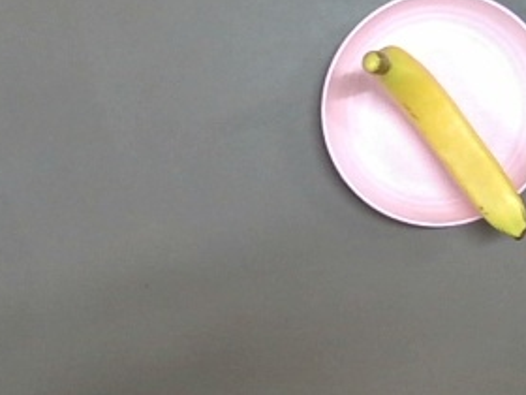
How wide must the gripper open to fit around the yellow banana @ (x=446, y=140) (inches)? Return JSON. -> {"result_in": 1.5}
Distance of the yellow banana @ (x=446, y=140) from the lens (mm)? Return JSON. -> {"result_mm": 582}
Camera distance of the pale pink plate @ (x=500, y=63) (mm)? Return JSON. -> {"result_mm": 613}
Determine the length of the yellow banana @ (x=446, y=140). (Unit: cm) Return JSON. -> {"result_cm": 18.9}
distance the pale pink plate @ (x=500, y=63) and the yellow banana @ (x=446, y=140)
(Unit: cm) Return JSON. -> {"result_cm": 9.2}
